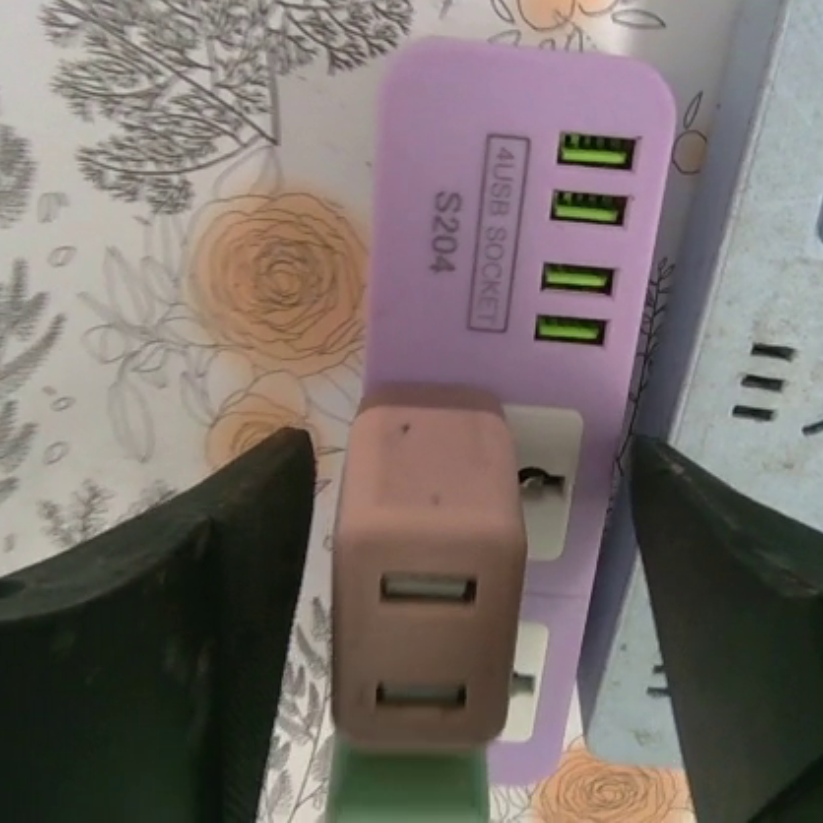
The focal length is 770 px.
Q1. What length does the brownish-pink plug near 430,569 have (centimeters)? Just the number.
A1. 5.6

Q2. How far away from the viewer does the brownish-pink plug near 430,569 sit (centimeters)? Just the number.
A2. 10.0

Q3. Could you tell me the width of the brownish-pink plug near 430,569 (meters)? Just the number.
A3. 0.025

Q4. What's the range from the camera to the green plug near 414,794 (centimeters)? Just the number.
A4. 11.5

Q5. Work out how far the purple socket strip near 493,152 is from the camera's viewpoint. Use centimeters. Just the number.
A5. 12.6

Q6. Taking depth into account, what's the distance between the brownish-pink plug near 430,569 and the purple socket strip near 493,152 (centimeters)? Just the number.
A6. 6.7

